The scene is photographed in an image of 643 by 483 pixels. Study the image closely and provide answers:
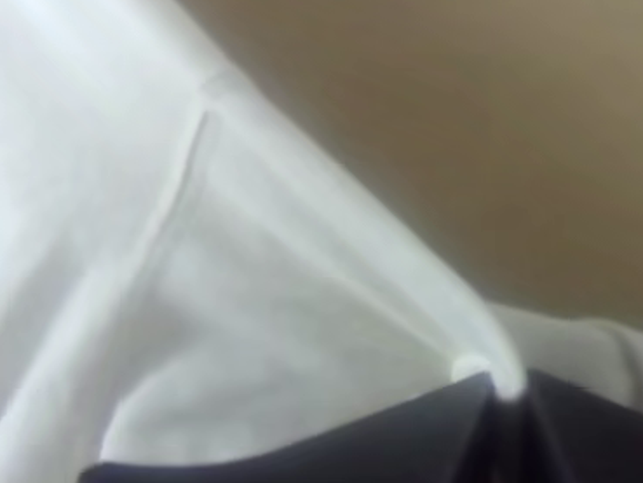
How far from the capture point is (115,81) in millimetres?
171

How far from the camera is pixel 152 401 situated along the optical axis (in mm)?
156

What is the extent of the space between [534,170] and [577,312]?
4.4cm

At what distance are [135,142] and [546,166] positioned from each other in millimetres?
122

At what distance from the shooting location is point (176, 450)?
15.3 cm

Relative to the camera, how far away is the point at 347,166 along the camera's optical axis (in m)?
0.17

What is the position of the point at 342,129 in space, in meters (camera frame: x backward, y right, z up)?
(-0.172, 0.005, 0.032)

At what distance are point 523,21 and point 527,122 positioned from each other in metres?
0.04

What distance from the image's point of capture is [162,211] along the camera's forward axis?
163mm

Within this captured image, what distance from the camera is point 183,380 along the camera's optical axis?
0.16 metres

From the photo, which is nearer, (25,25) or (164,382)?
(164,382)

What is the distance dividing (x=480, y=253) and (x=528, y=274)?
1.5 centimetres

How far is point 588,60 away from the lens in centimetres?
17.4

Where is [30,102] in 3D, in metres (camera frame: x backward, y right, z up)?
(-0.175, -0.098, 0.042)

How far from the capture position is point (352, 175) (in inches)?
6.64

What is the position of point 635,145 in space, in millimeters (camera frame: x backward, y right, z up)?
(-168, 97, 31)

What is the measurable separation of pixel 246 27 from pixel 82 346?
105 mm

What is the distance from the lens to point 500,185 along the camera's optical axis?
16.7 cm

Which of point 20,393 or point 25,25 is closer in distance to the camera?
point 20,393

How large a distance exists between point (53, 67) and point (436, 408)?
162mm
